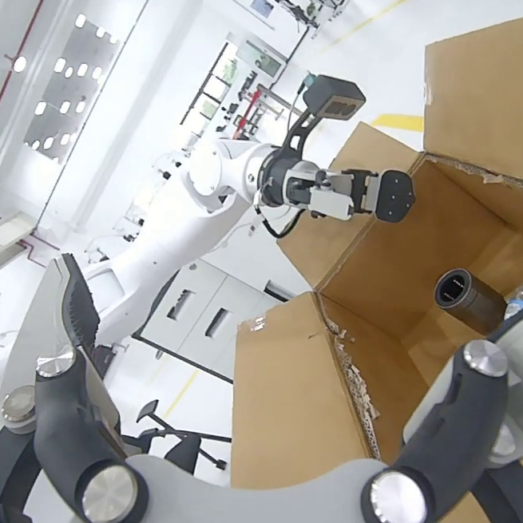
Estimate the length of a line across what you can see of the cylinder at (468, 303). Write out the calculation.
Physical size ~ 5.0 cm
Edges: (457, 319), (483, 282)
Size in the image = sqrt((483 - 457)**2 + (319 - 282)**2) = 45 px
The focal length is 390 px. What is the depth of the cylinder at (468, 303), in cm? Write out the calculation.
Depth = focal length * physical size / size in the image = 390 * 5.0 / 45 = 43.3 cm
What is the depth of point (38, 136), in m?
5.72
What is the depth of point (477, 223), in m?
0.51
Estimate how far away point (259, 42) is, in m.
5.49
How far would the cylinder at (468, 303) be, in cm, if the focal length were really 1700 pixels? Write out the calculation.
Depth = focal length * physical size / size in the image = 1700 * 5.0 / 45 = 188.9 cm
